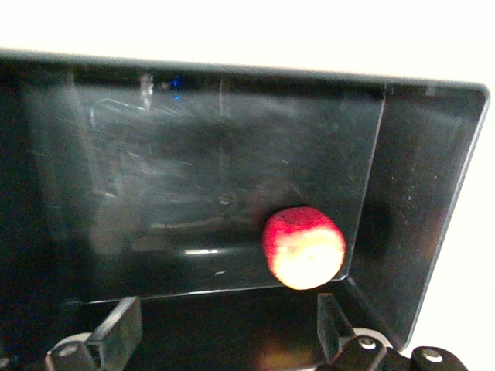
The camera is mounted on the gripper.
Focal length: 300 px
the apple located at 303,241 lateral position vs fingertips (metres): right: 0.056
up/down move to align with the apple located at 303,241 (tool frame) (metres): up: 0.008
